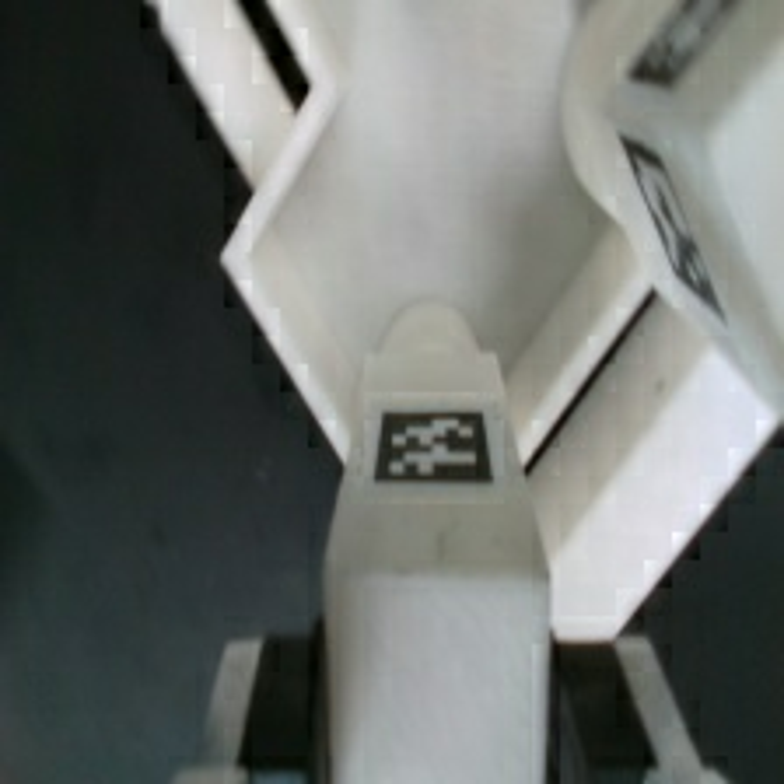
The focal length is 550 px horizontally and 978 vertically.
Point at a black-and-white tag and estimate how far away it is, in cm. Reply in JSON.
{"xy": [411, 446], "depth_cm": 8.9}
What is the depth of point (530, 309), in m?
0.15
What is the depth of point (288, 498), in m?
0.17
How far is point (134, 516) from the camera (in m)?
0.17
